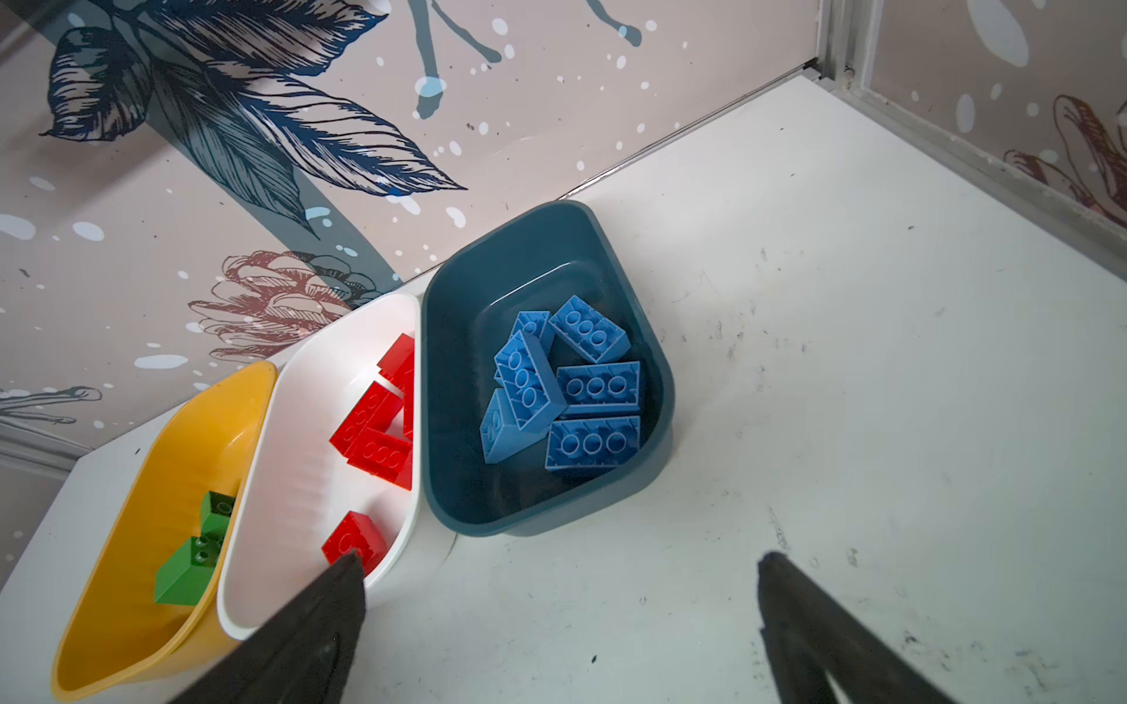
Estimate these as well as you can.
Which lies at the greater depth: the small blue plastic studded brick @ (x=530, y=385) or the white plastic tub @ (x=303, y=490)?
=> white plastic tub
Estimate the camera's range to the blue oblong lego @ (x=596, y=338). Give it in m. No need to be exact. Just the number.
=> 0.31
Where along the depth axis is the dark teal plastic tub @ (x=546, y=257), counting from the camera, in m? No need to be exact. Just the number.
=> 0.38
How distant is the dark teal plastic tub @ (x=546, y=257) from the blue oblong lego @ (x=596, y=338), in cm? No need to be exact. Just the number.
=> 11
